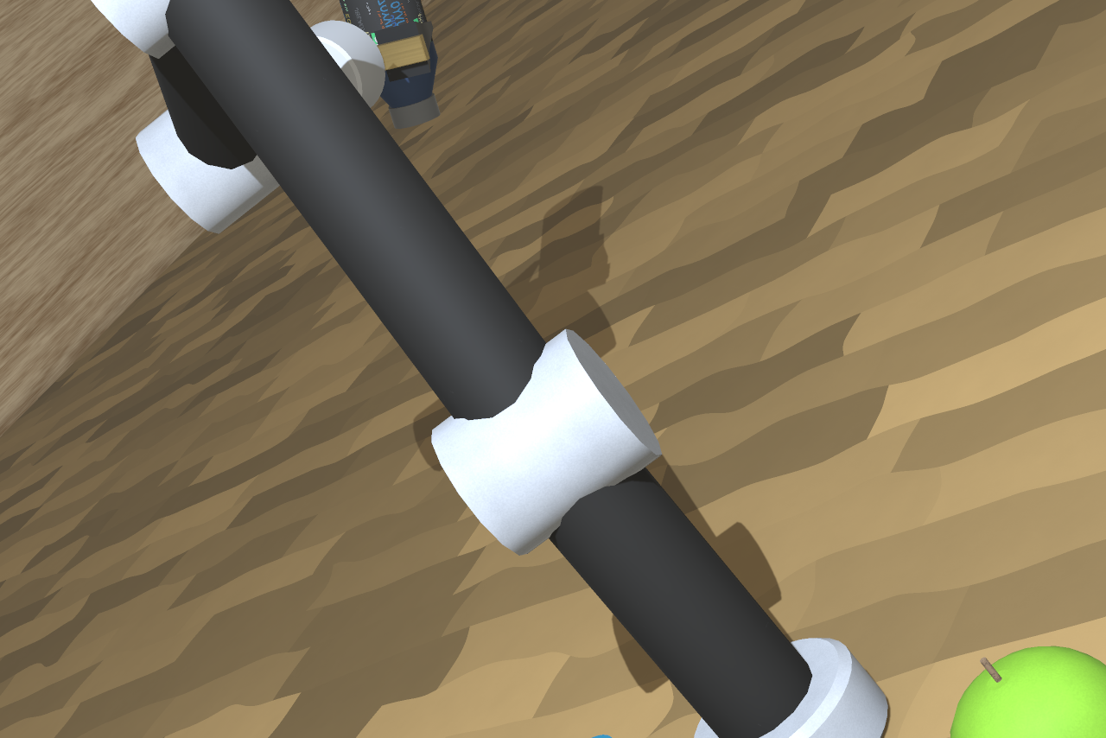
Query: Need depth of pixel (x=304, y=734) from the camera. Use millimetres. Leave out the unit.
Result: 1312
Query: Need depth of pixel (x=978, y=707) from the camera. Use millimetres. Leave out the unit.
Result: 696
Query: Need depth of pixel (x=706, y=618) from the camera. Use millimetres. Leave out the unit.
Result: 820
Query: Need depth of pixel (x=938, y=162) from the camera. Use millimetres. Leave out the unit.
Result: 1387
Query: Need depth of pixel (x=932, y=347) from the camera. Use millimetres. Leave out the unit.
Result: 1137
